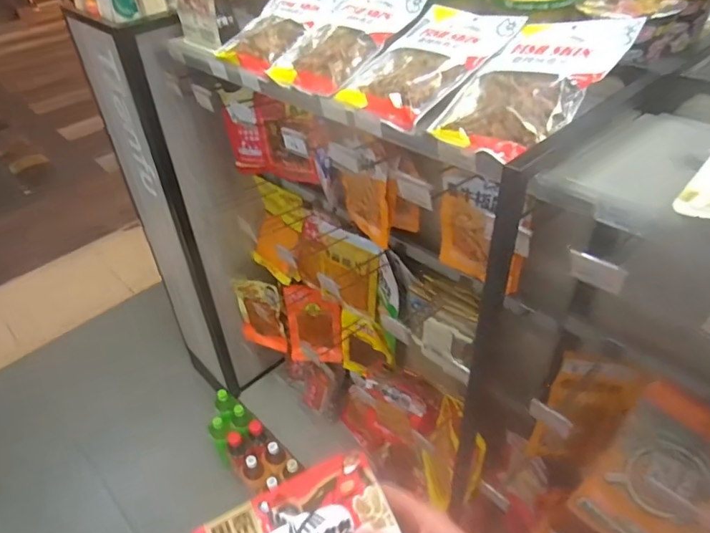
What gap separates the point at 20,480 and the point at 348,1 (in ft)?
5.197

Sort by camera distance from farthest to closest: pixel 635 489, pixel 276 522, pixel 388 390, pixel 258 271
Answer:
1. pixel 258 271
2. pixel 388 390
3. pixel 635 489
4. pixel 276 522

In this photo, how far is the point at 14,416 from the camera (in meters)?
1.513

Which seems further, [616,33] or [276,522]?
[616,33]

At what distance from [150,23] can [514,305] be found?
919mm

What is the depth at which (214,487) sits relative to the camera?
5.608 feet

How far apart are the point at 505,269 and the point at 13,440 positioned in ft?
5.248

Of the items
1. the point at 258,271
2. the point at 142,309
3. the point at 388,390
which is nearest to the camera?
the point at 388,390

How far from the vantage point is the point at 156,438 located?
1.709 metres

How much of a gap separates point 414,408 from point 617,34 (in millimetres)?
836

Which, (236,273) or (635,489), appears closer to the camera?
(635,489)

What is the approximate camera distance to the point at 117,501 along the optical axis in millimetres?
1582

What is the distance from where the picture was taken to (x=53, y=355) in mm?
1612

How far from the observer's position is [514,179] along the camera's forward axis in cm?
51.1

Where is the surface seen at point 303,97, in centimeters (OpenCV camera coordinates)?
(-8.0, -26.2, 79.4)

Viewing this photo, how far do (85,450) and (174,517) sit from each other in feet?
1.197

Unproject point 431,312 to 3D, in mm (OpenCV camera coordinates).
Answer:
(149, 91, 1013)

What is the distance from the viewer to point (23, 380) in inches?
60.99

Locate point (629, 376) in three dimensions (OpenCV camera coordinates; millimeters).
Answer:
(448, 181, 865)

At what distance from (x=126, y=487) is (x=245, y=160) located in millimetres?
1139

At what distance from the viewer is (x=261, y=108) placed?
45.39 inches

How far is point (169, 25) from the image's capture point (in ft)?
3.459

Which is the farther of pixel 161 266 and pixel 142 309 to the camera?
pixel 142 309
